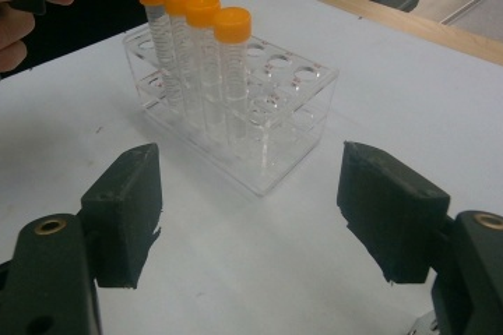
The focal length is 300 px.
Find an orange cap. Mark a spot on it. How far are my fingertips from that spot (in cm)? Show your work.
Where the fingertips would meet: at (252, 185), depth: about 11.2 cm
Orange cap: at (232, 17), depth: about 16.1 cm
Forward = object depth - fingertip depth = 16.1 - 11.2 = 4.9 cm
Right of the fingertips: about -0.7 cm
Down from the fingertips: about -8.6 cm
Straight-line distance = sqrt(forward^2 + right^2 + down^2) = sqrt(4.9^2 + (-0.7)^2 + (-8.6)^2) = 9.9 cm
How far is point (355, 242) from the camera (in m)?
0.209
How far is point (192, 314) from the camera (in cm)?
18.2
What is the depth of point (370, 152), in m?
0.092
